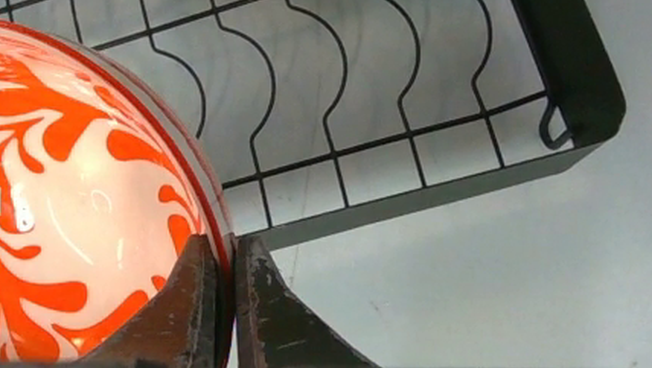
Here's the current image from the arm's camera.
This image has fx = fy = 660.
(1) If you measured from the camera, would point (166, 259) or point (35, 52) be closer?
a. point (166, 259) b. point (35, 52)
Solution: b
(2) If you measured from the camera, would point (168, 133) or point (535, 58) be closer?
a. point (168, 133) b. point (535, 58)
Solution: a
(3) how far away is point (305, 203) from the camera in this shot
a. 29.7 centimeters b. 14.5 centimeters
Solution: a
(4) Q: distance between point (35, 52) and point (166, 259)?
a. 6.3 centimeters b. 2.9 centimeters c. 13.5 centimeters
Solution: a
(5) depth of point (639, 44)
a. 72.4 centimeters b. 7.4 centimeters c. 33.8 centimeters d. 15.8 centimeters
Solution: c
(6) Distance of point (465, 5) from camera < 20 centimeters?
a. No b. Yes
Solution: a
